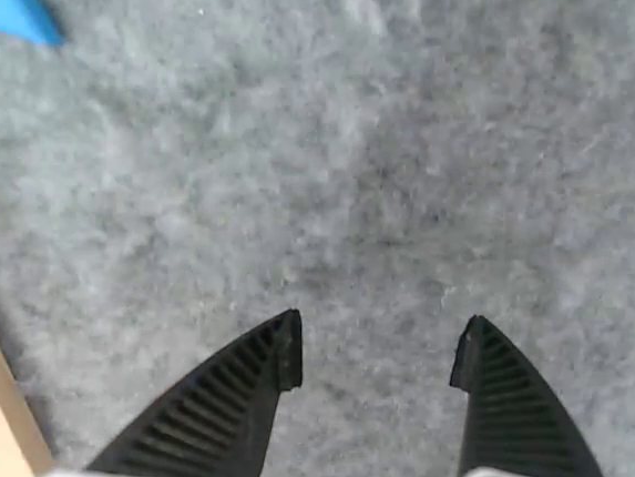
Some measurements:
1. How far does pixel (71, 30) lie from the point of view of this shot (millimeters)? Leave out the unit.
125
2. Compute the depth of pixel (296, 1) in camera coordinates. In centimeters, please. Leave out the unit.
12.2
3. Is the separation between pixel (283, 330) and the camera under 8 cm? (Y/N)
N.
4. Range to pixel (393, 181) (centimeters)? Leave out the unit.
13.0
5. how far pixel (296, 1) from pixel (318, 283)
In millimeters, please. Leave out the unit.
71
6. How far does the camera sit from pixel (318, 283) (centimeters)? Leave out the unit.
13.6
